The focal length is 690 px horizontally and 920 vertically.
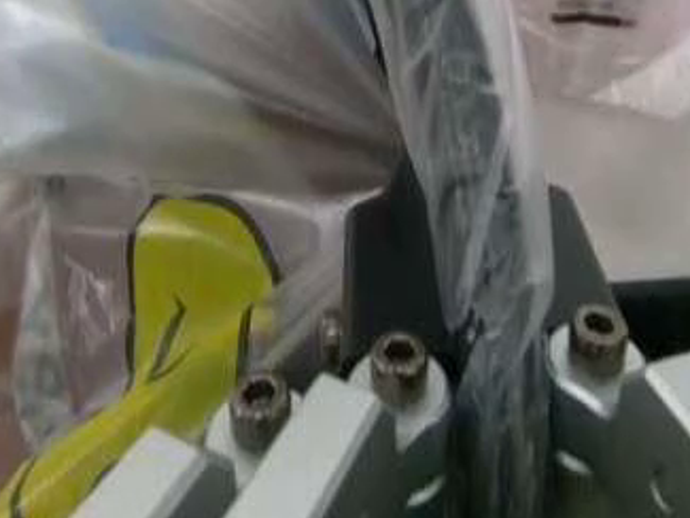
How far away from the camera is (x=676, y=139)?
40.4 cm

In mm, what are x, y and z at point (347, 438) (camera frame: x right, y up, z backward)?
(0, -14, -74)

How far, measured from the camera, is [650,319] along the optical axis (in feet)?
1.529

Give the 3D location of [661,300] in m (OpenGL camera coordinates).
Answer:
(0.212, -0.021, -0.459)

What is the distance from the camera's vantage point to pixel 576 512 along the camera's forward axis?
9.1cm

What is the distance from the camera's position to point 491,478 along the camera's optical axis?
90 millimetres

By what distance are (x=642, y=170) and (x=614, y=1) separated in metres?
0.129

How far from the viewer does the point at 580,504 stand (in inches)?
3.57

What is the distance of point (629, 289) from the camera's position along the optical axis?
1.524 ft

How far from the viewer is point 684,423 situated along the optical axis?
0.071 metres

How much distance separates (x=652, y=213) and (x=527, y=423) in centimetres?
38.7

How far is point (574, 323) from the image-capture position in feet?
0.293

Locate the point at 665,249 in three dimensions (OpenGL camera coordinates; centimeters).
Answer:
(20.9, 0.5, -44.3)

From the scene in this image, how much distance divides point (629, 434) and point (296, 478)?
40 millimetres

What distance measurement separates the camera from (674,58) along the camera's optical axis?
30.4cm
